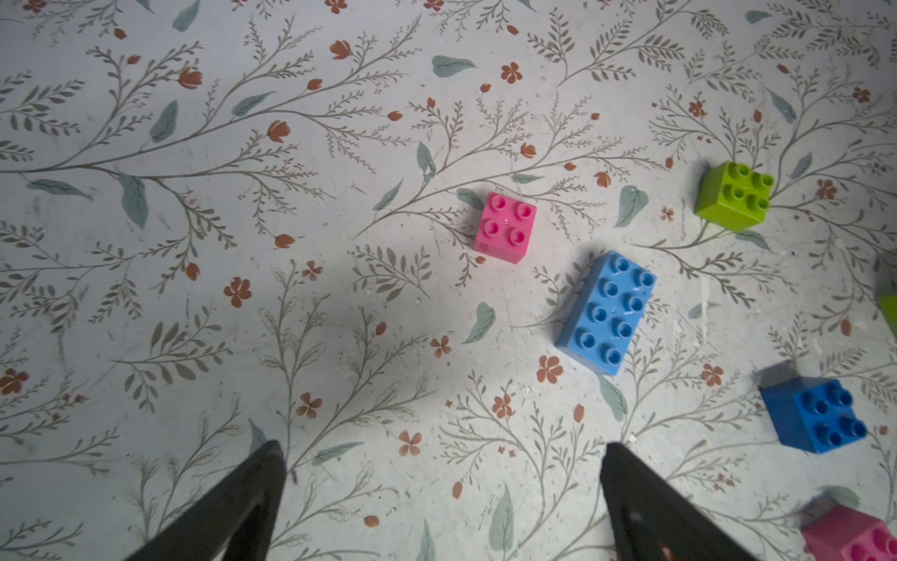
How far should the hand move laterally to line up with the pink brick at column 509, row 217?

0.037 meters to the right

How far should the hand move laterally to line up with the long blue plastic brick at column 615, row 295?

0.096 meters to the right

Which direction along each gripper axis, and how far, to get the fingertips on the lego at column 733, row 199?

0.180 meters to the right; 0.042 meters up; 0.136 meters forward

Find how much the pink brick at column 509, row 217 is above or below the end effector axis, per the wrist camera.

0.034 meters up

